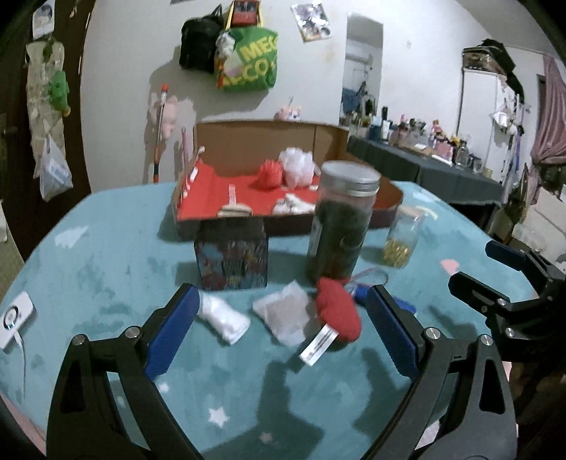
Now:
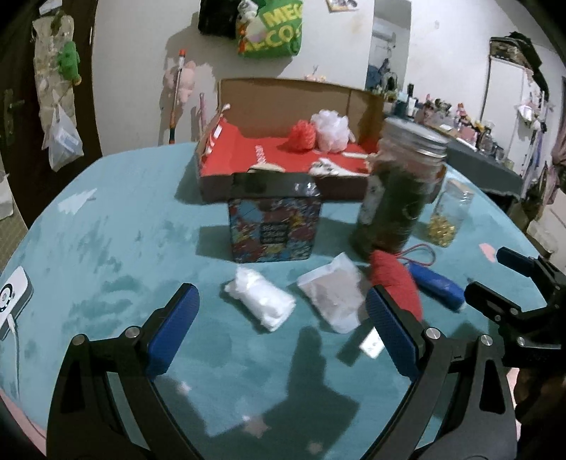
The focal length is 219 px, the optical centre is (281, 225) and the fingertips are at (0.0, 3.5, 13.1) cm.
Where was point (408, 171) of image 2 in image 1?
[342, 210]
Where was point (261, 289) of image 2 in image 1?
[222, 311]
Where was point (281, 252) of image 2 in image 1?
[241, 282]
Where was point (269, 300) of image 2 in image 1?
[227, 320]
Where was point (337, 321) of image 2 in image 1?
[284, 337]
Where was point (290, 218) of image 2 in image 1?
[243, 256]
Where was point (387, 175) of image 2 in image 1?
[324, 215]
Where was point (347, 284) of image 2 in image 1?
[296, 307]
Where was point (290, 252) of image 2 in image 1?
[249, 282]
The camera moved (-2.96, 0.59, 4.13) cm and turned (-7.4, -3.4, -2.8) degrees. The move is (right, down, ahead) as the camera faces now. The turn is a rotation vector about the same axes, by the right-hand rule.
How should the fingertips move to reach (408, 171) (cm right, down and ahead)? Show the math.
Match in image 1: (342, 210)
Lens distortion: too large to triangulate
Depth by eye: about 13.8 cm
Right of the camera: about 9.4 cm
Down from the camera: about -4.0 cm
From the fingertips = (right, down, depth) - fingertips = (9.4, -4.0, 13.8) - (0.0, 3.5, 13.1) = (9.4, -7.5, 0.7) cm
Would closing now pinch that exact spot? no
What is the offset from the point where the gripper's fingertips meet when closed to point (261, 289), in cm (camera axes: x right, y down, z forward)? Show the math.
Match in image 1: (222, 311)
Lens distortion: too large to triangulate
Depth by eye: about 14.2 cm
Right of the camera: about -1.3 cm
Down from the camera: about 4.3 cm
From the fingertips = (right, down, depth) - fingertips = (-1.3, 4.3, 14.2) - (0.0, 3.5, 13.1) = (-1.3, 0.8, 1.1) cm
Would closing now pinch that exact spot? maybe
